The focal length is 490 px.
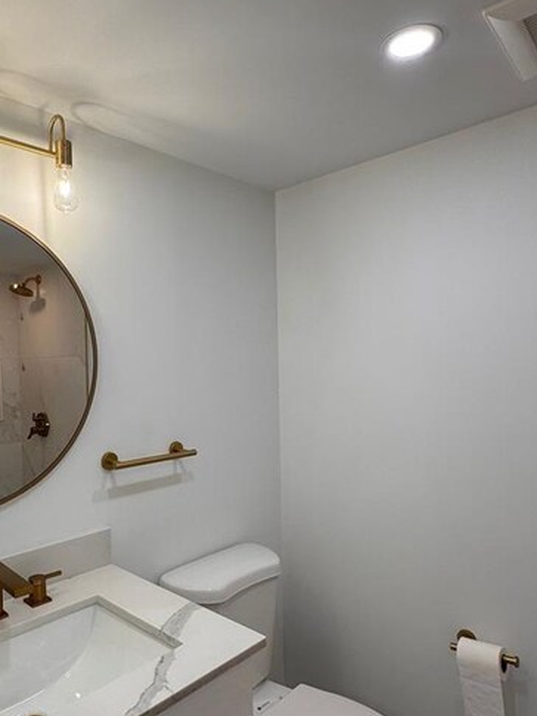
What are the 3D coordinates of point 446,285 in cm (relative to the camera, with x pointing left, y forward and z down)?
(-55, 171, -22)

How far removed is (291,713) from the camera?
1.46 meters

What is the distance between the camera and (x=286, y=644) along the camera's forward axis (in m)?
2.03

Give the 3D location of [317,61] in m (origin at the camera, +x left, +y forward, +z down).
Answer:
(-0.10, 1.25, -0.70)

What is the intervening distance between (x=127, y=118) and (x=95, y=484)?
1.07 meters

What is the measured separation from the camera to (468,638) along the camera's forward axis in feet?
5.30

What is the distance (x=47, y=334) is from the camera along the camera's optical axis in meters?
1.29

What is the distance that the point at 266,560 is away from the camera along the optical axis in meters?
1.73

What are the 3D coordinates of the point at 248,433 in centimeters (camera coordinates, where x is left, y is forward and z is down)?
(9, 193, 30)

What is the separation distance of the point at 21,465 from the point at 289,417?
1132mm

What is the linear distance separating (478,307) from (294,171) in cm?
81

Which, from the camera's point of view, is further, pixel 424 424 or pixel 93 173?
pixel 424 424

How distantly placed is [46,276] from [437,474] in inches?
53.8

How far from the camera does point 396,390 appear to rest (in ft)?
5.92

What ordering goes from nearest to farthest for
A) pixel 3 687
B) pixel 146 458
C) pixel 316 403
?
pixel 3 687, pixel 146 458, pixel 316 403

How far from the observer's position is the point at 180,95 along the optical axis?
1321 mm

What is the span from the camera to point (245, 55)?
1.19 m

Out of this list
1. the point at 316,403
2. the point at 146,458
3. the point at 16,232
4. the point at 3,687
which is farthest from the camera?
the point at 316,403

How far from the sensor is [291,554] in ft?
6.71

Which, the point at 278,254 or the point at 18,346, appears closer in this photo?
the point at 18,346

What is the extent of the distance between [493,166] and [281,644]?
1.88 m

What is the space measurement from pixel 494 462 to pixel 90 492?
4.00ft
